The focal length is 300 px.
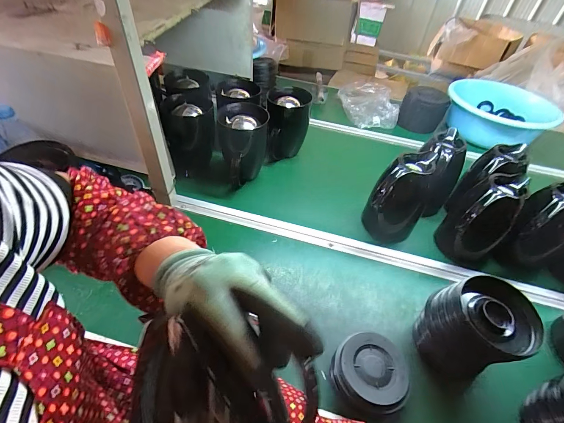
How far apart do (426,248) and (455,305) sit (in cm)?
26.8

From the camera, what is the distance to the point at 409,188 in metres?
0.713

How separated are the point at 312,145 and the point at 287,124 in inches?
7.20

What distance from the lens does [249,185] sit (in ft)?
2.820

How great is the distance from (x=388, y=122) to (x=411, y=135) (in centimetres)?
11.2

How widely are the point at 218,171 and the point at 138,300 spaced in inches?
23.85

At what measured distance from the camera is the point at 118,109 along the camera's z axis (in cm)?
59.8

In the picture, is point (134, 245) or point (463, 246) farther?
point (463, 246)

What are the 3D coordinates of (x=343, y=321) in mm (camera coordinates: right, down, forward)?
(121, 215, 579)

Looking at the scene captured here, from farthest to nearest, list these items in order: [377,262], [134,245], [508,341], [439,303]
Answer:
1. [377,262]
2. [439,303]
3. [508,341]
4. [134,245]

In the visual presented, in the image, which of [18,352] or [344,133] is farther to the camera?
[344,133]

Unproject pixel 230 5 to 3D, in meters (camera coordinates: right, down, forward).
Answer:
(-0.145, -0.580, 0.831)

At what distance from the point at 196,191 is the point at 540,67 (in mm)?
1894

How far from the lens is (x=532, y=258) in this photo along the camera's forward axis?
0.687 metres

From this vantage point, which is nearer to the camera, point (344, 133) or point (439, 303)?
point (439, 303)

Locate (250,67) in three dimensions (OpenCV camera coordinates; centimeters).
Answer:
(-11.7, -52.8, 108.3)

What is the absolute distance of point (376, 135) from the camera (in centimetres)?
108.4

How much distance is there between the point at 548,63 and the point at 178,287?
83.33 inches

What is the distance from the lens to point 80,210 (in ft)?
1.042

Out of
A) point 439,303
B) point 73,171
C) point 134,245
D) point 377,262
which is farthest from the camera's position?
point 377,262

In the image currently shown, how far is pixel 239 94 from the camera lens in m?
0.847

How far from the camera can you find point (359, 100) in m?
1.222

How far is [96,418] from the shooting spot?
0.272 meters
